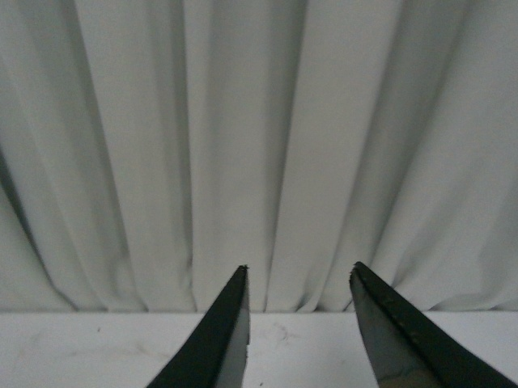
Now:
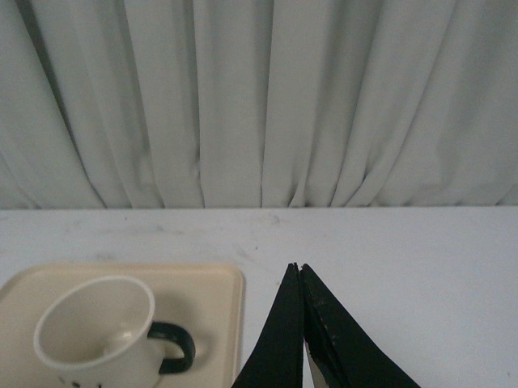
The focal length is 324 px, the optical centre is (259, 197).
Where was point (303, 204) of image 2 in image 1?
[315, 309]
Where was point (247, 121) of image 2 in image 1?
[252, 230]
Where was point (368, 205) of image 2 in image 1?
hidden
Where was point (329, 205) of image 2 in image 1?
[344, 310]
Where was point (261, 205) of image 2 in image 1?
[264, 310]
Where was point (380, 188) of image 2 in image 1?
[408, 297]
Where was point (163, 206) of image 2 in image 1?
[146, 310]
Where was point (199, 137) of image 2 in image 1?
[192, 246]
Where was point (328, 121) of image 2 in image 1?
[352, 230]
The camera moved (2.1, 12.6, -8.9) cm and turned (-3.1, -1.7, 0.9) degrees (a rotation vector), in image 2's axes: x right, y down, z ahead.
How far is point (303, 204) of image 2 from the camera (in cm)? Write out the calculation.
Match in image 1: (315, 309)
Lens distortion: small
Without the rotation = (315, 309) rotated by (3.1, 1.7, -0.9) degrees = (326, 289)
Parallax in y = 289 - 204 = 85 px
Pixels from centre = 289 - 197 = 92 px
Depth = (focal length × move down - pixels from centre × move ahead) / parallax = (324 × 12.6 - 92 × (-8.9)) / 85 = (4082.4 - (-818.8)) / 85 = 4901.2 / 85 = 57.7 cm
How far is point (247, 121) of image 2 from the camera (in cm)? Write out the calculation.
Match in image 1: (252, 230)
Lens distortion: small
Without the rotation = (252, 230) rotated by (3.1, 1.7, -0.9) degrees = (262, 212)
Parallax in y = 212 - 121 = 91 px
Pixels from centre = 212 - 197 = 15 px
Depth = (focal length × move down - pixels from centre × move ahead) / parallax = (324 × 12.6 - 15 × (-8.9)) / 91 = (4082.4 - (-133.5)) / 91 = 4215.9 / 91 = 46.3 cm
